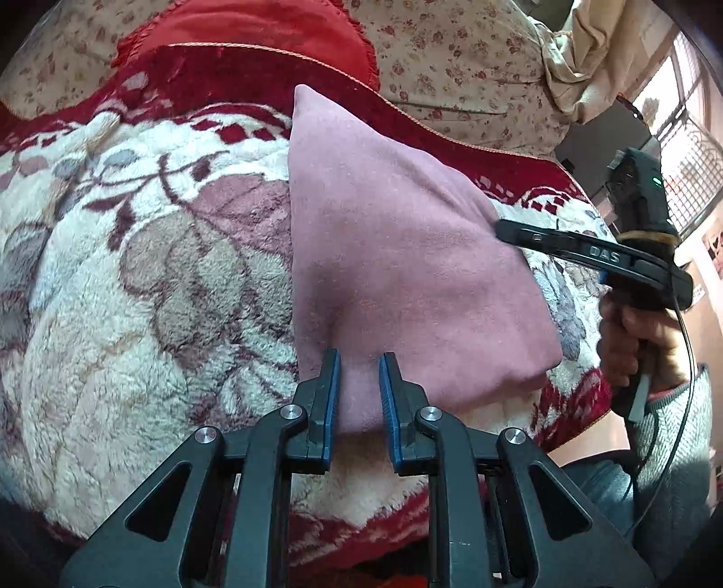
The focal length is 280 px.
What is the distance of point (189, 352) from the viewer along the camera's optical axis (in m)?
0.105

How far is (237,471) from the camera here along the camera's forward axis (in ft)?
0.208

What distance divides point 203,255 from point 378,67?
46.4 centimetres

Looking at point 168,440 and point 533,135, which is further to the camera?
point 533,135

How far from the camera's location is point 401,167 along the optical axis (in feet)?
0.576

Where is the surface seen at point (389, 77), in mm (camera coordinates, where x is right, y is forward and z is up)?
(56, 384, 390)

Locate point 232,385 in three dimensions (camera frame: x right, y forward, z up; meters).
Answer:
(-0.055, 0.109, -0.039)

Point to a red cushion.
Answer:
[271, 27]

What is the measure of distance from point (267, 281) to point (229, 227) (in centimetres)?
4.1

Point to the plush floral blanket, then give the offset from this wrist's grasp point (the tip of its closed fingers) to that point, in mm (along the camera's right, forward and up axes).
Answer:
[136,280], offset (-108, -27, 43)

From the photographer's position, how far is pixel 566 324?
10.87 inches

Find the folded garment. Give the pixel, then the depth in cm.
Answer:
(406,253), 14.5 cm

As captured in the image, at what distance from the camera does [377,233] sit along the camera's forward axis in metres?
0.141

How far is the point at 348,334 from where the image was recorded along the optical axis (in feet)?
0.419

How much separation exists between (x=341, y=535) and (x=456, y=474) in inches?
4.04

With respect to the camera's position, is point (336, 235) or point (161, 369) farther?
point (336, 235)

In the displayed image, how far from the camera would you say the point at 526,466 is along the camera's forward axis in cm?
5.4

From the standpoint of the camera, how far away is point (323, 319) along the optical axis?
12.7cm

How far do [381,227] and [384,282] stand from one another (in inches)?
1.17

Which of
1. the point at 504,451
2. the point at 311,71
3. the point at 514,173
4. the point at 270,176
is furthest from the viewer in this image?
the point at 514,173
